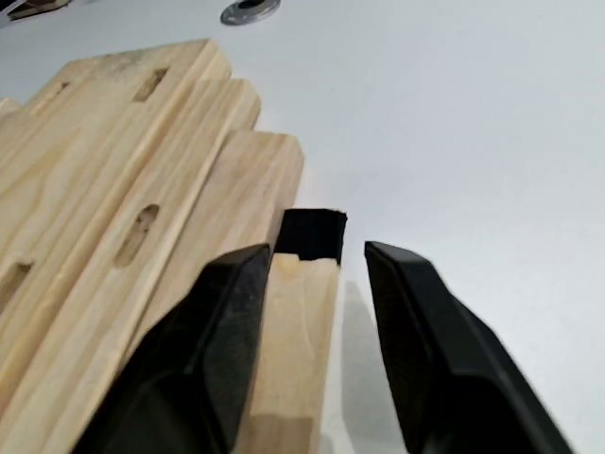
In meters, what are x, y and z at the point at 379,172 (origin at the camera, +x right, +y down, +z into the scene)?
(0.033, -0.031, 0.131)

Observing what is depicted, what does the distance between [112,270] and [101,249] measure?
0.043 ft

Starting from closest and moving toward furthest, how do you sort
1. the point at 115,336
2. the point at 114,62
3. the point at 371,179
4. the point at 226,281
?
the point at 226,281, the point at 115,336, the point at 371,179, the point at 114,62

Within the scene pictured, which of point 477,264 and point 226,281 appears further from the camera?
point 477,264

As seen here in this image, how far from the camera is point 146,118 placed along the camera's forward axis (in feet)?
0.498

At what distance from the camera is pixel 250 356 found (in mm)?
78

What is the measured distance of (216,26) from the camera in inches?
9.73

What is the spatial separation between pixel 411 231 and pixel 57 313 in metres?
0.139

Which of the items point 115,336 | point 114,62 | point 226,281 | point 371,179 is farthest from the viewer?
point 114,62

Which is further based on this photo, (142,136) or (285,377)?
(142,136)

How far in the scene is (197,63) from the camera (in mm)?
171

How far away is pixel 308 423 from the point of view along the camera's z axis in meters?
0.081

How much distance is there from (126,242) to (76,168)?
0.060 m

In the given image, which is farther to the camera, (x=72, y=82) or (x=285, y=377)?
(x=72, y=82)

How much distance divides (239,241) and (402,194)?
0.234 feet

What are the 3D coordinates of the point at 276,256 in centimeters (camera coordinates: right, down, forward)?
(-1.2, 0.6, 11.2)

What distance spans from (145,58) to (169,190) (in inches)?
4.99

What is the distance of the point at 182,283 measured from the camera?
106 millimetres

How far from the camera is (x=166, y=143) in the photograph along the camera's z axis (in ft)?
0.476

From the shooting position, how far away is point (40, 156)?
15.7cm

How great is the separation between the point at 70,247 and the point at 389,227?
12.9 cm

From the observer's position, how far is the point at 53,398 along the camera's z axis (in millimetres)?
89

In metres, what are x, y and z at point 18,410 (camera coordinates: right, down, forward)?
(-0.093, 0.055, 0.090)
